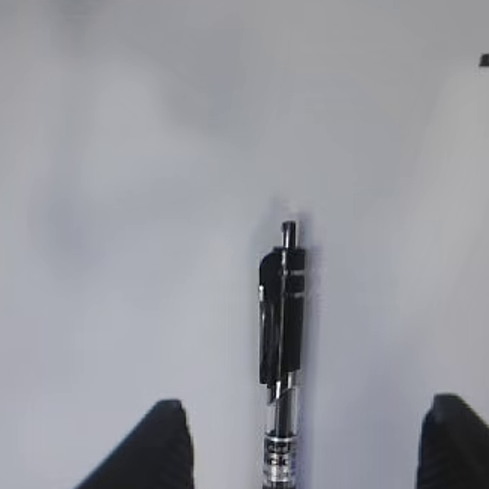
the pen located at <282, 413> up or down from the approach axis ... Down.
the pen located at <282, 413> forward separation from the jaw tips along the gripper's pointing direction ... 4.2 in.
